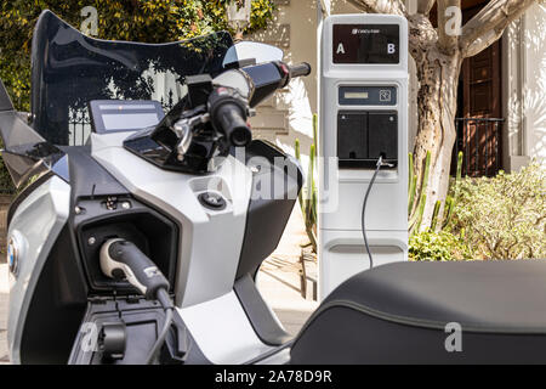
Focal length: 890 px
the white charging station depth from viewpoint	3.81m
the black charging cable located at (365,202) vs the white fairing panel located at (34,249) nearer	the white fairing panel
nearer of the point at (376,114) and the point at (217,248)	the point at (217,248)
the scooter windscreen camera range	2.33m
